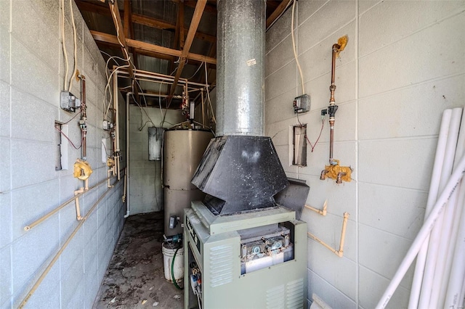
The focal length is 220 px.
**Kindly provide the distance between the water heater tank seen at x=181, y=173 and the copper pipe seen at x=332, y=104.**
1.78 meters.

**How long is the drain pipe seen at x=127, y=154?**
2.21 meters.

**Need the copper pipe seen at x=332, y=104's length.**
0.83 meters.

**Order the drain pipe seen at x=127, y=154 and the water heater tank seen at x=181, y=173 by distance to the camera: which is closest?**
The water heater tank.

